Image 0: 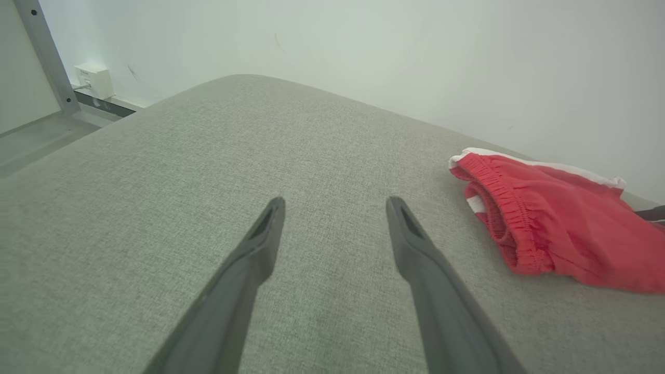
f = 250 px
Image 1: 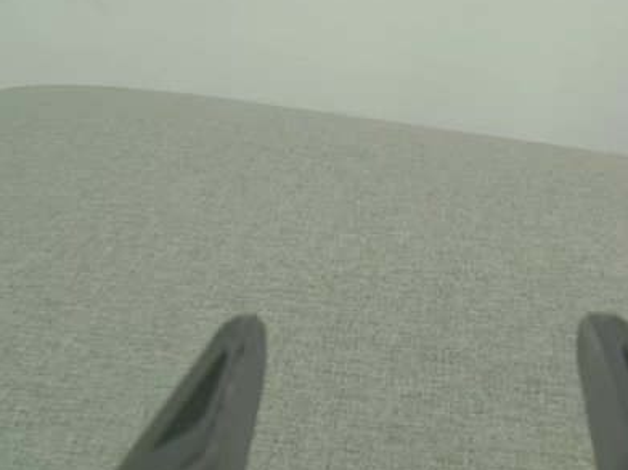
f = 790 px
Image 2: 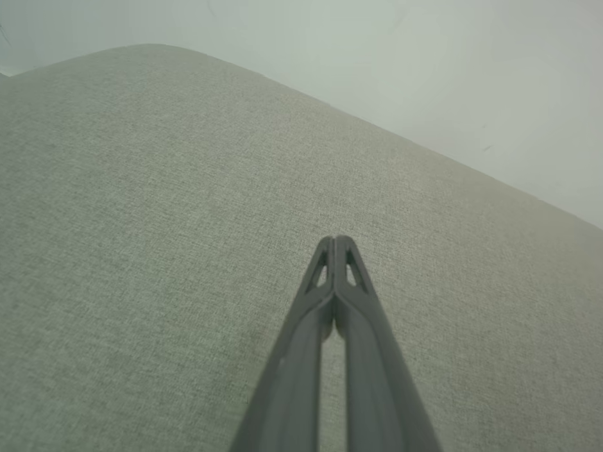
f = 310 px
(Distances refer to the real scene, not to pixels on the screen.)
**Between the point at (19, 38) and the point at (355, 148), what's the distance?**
around 30.8 in

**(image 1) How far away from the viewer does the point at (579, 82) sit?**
around 24.6 in

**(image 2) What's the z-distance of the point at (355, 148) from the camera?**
around 13.3 in

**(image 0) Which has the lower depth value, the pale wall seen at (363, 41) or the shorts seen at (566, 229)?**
the shorts

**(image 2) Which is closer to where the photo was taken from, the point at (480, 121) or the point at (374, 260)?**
the point at (374, 260)

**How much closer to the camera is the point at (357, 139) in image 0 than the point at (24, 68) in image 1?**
15.6 in

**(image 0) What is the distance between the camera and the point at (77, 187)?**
around 7.7 in

